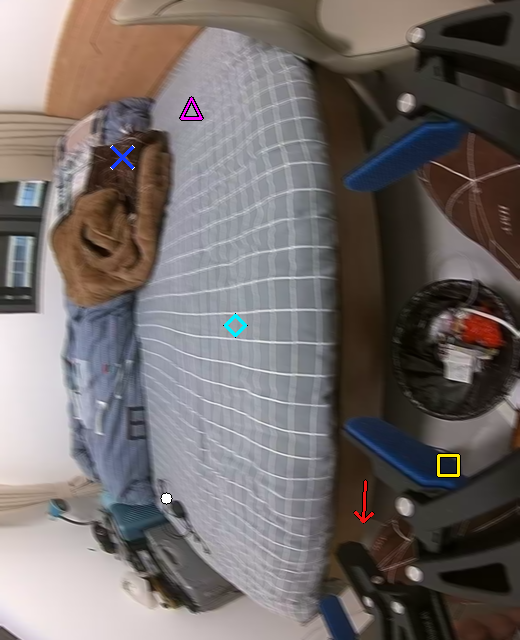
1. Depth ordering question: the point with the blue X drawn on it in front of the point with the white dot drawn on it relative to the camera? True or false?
True.
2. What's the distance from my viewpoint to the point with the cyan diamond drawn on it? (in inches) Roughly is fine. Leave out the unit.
20
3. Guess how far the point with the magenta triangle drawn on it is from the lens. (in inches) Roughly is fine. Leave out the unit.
26
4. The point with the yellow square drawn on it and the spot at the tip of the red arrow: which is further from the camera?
spot at the tip of the red arrow
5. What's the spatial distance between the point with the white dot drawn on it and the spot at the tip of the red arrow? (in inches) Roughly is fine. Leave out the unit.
32
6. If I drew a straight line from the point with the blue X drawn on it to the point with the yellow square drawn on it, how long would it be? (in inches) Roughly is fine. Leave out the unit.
41
